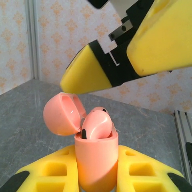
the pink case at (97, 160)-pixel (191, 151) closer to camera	the pink case at (97, 160)
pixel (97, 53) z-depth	182 mm
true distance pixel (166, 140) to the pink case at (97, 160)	523 mm
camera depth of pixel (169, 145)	503 mm
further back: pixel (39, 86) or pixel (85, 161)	pixel (39, 86)
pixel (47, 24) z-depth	728 mm
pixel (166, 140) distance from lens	518 mm
